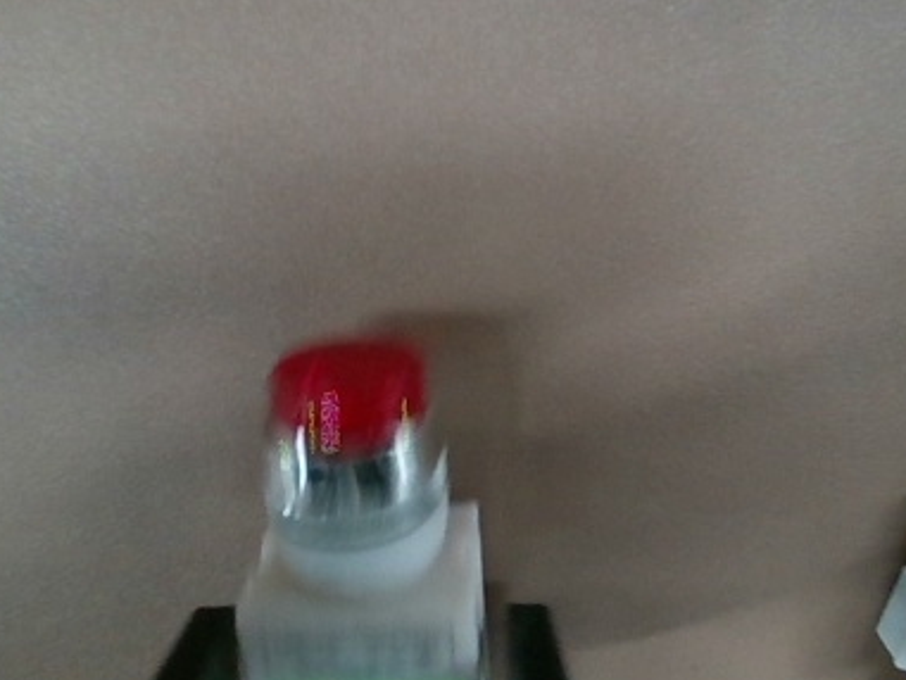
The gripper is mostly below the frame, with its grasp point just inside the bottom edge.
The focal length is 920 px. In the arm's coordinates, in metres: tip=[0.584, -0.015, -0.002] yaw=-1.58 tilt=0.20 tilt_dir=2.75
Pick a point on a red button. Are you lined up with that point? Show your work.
Red button: pixel (357, 562)
Going straight down, the gripper lands at: (372, 656)
Error right in the image ~ 0.001 m
Error up in the image ~ 0.029 m
Image right, in the arm's axes = (cos(yaw), sin(yaw)) = (cos(-1.58), sin(-1.58)) = (-0.009, -1.000)
Image up, in the arm's axes = (-sin(yaw), cos(yaw)) = (1.000, -0.009)
Move = error right * image right + error up * image up = 0.001 * (-0.009, -1.000) + 0.029 * (1.000, -0.009) = (0.029, -0.001) m
Target = tip + move = (0.584, -0.015) + (0.029, -0.001) = (0.613, -0.016) m
Length of the move = sqrt(0.029**2 + (-0.001)**2) = 0.029 m
Lined up (within 0.02 m)? 0.029 >= 0.02, so no
